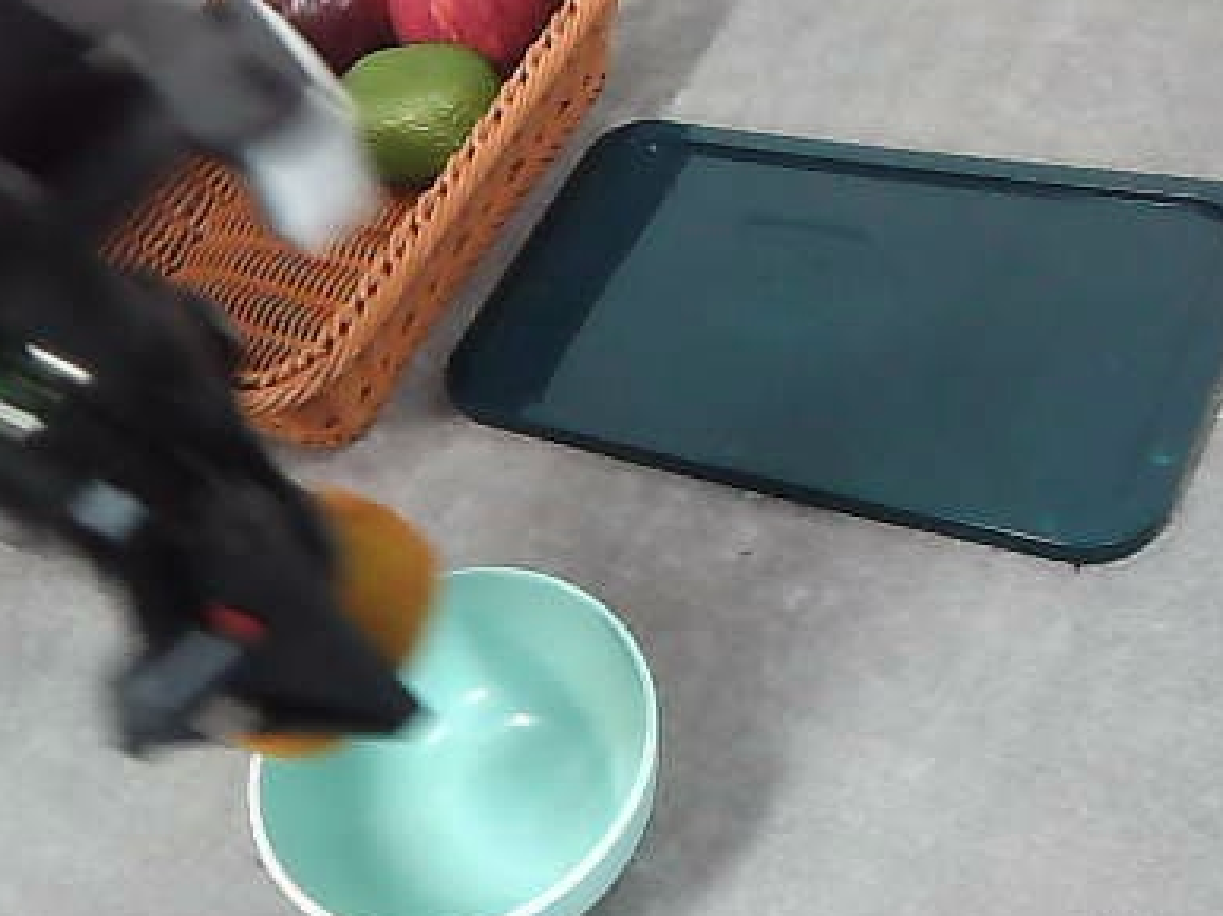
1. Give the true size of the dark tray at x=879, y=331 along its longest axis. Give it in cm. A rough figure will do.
Somewhere around 27 cm.
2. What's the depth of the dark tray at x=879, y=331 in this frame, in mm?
Roughly 508 mm.
